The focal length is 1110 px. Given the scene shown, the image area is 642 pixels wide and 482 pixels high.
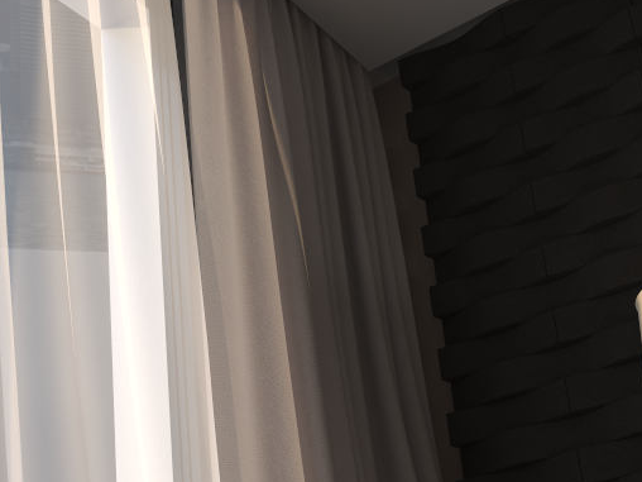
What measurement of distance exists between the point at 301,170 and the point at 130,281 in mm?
776

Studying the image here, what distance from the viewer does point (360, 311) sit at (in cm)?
314

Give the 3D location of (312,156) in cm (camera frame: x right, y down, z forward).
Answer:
(-2, -24, 317)

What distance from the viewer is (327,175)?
3.24m

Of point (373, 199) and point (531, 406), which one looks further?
point (373, 199)

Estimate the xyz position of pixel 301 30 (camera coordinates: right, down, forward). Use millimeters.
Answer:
(-52, -622, 3394)

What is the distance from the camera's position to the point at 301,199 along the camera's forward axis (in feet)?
9.90

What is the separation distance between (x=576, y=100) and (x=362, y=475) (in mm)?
1264

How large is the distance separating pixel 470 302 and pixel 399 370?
292 millimetres

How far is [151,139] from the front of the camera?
8.33 ft

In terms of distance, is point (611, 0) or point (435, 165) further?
point (435, 165)

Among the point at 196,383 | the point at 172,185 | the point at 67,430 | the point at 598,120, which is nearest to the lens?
the point at 67,430

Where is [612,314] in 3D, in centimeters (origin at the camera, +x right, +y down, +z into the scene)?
(79, 20, 295)

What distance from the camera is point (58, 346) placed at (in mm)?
2088

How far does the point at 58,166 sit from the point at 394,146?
1.65 meters

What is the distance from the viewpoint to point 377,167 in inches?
138

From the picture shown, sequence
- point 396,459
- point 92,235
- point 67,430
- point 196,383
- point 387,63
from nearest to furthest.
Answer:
point 67,430, point 92,235, point 196,383, point 396,459, point 387,63

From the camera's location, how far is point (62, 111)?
93.6 inches

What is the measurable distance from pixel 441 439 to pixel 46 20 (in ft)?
5.45

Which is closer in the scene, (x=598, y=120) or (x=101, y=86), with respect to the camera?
(x=101, y=86)

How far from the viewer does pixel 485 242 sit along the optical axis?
10.7ft

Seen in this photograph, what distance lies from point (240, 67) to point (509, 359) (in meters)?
1.08

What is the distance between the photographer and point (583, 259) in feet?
9.99
